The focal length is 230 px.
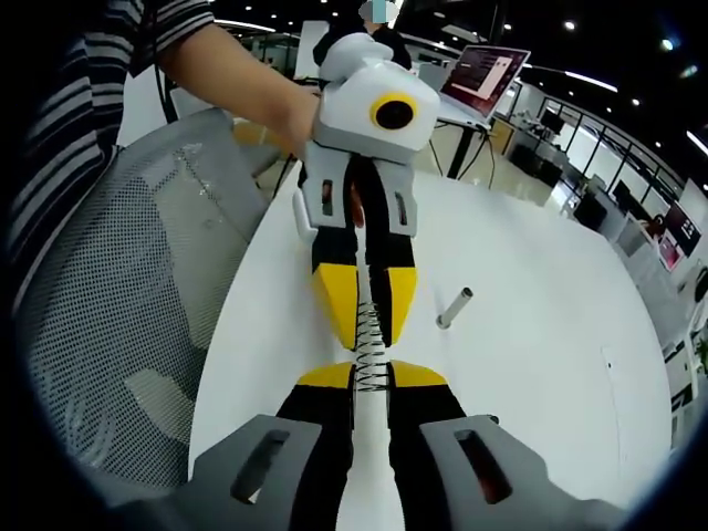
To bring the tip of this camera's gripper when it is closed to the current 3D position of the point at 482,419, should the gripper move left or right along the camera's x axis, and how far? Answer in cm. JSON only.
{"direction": "right", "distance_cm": 3.2}

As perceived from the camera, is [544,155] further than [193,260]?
Yes

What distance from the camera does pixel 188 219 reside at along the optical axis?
207mm

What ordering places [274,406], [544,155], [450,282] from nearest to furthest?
[274,406] → [450,282] → [544,155]

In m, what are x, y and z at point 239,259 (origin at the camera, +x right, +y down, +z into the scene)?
(-0.158, -0.005, 0.270)

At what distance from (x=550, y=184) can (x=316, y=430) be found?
543.8 cm

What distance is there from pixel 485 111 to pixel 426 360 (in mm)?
552

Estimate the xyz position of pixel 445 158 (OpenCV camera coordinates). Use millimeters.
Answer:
(991, -1260, 2518)

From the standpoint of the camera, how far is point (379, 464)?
0.134m

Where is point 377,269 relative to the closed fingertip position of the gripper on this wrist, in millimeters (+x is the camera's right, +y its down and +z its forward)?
(5, -58, 19)

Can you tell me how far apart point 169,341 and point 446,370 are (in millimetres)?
271

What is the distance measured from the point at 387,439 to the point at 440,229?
1.003ft

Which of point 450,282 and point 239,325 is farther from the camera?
point 450,282

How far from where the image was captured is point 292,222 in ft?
1.027

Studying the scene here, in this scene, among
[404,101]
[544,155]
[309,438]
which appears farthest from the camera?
[544,155]

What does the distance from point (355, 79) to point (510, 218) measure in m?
0.477

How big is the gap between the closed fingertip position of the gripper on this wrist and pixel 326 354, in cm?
8.3

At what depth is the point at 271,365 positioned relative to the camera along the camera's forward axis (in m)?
0.180

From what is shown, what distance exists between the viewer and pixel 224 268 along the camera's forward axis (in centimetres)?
24.7

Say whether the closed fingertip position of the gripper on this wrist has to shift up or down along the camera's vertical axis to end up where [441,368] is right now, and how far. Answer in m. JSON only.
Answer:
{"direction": "down", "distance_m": 0.040}

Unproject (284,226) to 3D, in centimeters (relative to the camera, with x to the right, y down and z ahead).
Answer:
(-10.7, -5.0, 30.6)

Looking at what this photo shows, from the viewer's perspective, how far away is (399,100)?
0.358ft

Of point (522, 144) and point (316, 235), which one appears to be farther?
point (522, 144)

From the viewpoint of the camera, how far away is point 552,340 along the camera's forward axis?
0.236 metres

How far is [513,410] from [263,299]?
28.8 cm

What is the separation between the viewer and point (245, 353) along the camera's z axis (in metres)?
0.182

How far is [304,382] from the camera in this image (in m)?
0.086
